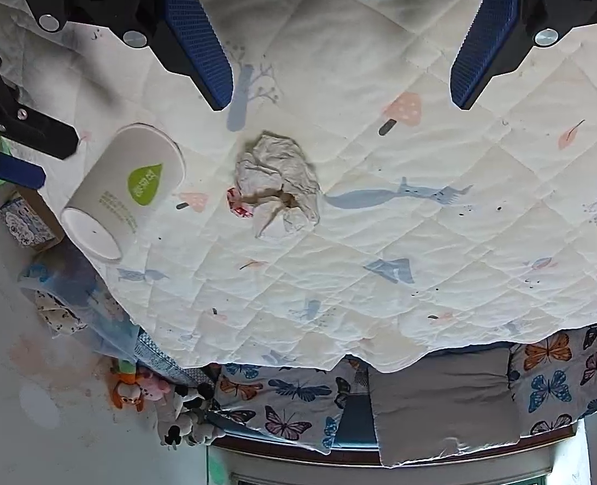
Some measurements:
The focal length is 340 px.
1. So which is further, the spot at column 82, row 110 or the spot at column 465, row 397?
the spot at column 465, row 397
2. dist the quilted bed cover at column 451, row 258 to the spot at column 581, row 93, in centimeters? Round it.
approx. 18 centimetres
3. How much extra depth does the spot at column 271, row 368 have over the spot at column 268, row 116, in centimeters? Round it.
approx. 114 centimetres
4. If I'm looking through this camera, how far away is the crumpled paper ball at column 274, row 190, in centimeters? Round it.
approx. 20 centimetres
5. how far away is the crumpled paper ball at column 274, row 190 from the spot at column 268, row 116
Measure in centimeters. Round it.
approx. 5 centimetres
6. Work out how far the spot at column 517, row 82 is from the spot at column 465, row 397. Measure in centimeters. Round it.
approx. 134 centimetres
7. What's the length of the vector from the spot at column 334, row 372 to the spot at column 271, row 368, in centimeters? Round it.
approx. 26 centimetres
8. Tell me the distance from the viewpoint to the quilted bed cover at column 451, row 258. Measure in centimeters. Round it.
approx. 27 centimetres
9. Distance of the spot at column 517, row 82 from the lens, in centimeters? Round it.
approx. 15 centimetres
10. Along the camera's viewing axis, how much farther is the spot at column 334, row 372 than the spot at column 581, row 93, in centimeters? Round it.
approx. 119 centimetres
